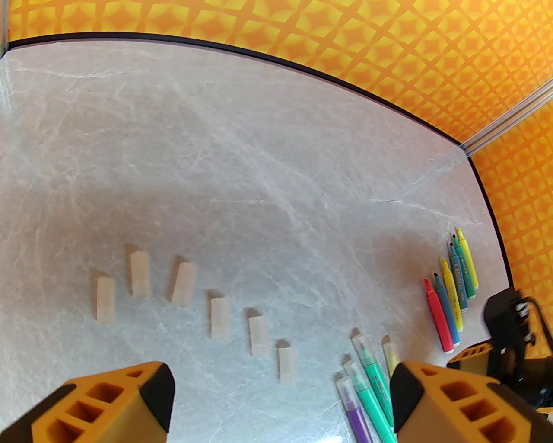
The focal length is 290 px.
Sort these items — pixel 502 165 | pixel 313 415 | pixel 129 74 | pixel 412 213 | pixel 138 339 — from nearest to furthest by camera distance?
pixel 138 339 < pixel 313 415 < pixel 129 74 < pixel 412 213 < pixel 502 165

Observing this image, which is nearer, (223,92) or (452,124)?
(223,92)

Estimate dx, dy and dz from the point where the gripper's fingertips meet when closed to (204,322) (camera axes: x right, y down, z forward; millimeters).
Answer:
(-53, 28, 135)

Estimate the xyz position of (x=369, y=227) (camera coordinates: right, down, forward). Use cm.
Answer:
(11.9, -0.6, 35.6)

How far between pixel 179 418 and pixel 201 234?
0.531ft

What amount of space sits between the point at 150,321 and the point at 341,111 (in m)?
0.408

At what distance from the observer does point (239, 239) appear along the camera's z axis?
0.270 metres

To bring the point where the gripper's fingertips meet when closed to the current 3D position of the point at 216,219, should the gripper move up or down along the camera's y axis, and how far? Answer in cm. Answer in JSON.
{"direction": "up", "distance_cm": 5.7}

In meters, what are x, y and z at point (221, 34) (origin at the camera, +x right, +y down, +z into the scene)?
(-0.085, -0.310, 0.367)

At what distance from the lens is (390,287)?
0.335 metres

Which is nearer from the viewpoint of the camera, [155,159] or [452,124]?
[155,159]

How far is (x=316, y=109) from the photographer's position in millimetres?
404

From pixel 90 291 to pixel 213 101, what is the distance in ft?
0.829

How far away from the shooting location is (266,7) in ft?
1.085

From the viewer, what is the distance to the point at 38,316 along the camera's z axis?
6.29 inches

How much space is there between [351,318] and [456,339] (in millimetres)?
208

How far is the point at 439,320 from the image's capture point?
0.347 meters

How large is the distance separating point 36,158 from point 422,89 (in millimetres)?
694

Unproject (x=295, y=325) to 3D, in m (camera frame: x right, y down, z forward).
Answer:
(0.019, 0.086, 0.261)

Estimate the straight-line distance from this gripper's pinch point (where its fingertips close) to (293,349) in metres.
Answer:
0.165

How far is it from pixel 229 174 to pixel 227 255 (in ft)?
0.283

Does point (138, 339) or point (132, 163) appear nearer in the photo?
point (138, 339)

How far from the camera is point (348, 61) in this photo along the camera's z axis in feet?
1.476

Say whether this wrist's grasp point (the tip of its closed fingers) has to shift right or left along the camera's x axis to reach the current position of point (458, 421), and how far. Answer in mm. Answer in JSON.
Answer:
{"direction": "right", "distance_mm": 51}

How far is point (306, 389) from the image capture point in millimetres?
240

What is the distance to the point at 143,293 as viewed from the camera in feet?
0.695

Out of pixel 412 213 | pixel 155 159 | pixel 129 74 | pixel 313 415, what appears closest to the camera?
pixel 313 415
